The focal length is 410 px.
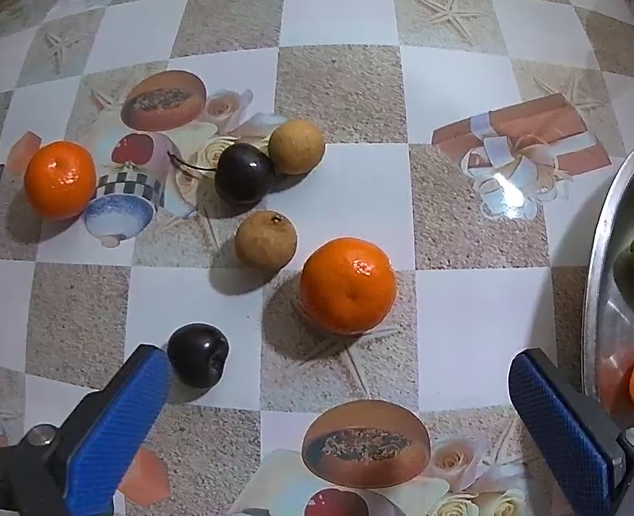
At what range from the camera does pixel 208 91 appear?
0.205 metres

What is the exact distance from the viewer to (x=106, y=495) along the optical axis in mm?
70

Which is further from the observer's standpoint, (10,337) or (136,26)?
(136,26)

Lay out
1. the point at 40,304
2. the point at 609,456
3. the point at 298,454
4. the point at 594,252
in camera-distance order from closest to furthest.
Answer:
the point at 609,456, the point at 594,252, the point at 298,454, the point at 40,304

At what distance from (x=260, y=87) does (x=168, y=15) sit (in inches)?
3.80

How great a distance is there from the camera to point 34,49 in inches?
8.91

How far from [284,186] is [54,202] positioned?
0.116 m

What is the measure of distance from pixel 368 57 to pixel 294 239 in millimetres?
112

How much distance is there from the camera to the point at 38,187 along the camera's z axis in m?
0.164

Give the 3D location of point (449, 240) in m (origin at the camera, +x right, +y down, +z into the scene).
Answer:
(0.060, -0.007, 0.178)

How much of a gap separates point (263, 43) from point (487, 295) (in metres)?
0.179

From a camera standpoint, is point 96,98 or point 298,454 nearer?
point 298,454

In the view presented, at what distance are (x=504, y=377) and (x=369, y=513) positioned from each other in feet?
0.275

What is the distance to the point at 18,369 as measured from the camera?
176 mm

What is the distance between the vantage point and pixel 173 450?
163 millimetres

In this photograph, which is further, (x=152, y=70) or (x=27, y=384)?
(x=152, y=70)

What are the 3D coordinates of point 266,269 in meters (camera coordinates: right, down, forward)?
(-0.020, 0.005, 0.163)

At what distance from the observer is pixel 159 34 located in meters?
0.217

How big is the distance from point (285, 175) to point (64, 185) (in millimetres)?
110

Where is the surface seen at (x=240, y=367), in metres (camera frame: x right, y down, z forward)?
(-0.033, 0.048, 0.171)

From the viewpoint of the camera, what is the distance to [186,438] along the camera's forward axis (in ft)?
0.540

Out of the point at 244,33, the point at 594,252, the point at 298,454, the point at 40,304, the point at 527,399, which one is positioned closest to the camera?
the point at 527,399

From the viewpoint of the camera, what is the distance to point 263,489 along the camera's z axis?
0.157 m
